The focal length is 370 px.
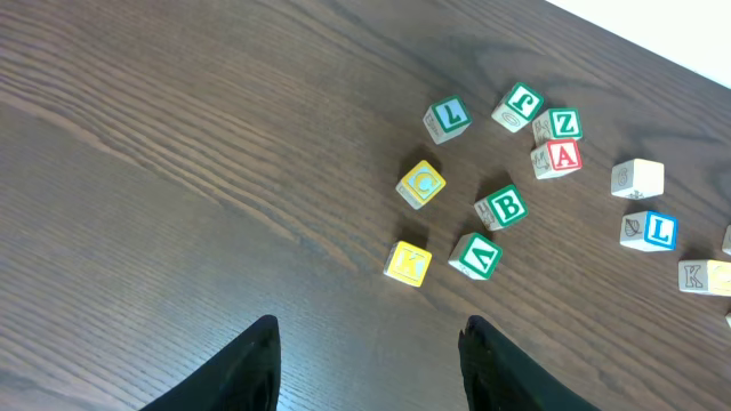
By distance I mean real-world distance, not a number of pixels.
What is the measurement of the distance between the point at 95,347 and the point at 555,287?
40.6cm

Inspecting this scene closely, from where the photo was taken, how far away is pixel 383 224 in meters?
0.343

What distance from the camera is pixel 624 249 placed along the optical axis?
0.361m

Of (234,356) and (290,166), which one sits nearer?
(234,356)

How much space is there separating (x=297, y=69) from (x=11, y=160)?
26.4 centimetres

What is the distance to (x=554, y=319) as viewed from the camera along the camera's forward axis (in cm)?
34.2

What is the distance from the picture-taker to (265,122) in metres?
0.350

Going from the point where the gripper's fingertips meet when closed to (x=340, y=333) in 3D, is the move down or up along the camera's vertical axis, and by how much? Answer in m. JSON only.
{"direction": "down", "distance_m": 0.078}

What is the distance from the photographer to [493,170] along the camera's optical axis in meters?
0.363

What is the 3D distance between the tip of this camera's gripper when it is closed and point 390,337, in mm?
245

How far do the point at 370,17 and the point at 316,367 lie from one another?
1.117 feet

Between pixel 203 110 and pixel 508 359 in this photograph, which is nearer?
pixel 508 359

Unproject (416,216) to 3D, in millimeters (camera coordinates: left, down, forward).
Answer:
(-44, 10, 347)

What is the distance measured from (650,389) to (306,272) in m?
0.334

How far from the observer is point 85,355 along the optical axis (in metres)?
0.300

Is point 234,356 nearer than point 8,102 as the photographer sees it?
Yes

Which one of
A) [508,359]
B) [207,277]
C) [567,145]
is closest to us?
[508,359]

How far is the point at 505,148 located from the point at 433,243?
121mm

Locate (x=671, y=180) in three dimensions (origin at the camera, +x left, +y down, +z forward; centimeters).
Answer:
(-31.2, -2.6, 37.9)

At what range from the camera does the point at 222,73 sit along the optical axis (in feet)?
1.163

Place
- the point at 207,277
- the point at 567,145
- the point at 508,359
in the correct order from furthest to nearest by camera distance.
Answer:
the point at 567,145, the point at 207,277, the point at 508,359

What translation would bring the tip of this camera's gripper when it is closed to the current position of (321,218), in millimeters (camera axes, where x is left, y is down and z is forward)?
(42, -22, 243)

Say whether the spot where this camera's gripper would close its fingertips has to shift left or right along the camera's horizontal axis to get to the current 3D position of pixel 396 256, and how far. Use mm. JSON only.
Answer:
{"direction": "right", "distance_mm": 24}

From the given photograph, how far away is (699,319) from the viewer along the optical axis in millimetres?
355

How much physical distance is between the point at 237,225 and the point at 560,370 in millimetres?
320

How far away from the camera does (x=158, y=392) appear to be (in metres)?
0.301

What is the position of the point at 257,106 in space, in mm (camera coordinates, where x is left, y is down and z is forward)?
(106, -94, 352)
